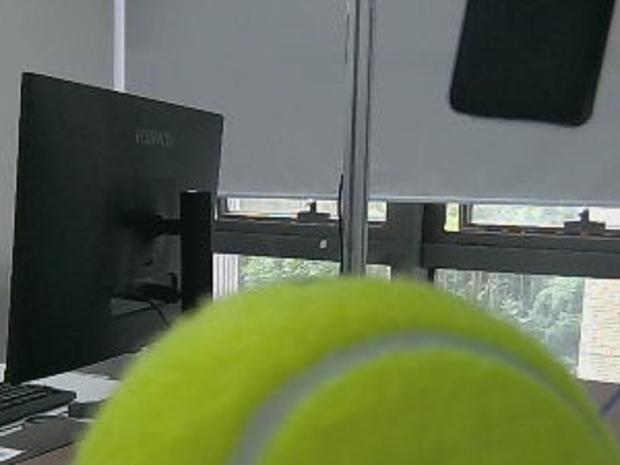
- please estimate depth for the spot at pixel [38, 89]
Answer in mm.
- Roughly 963 millimetres
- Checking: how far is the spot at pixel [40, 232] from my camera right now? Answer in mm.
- Roughly 987 millimetres
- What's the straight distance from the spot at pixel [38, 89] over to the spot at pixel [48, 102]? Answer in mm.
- Roughly 21 millimetres
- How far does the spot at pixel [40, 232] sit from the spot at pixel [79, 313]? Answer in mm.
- Roughly 124 millimetres
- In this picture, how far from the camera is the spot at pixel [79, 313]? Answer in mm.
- Roughly 1069 millimetres
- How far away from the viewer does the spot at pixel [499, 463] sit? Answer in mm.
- Roughly 237 millimetres
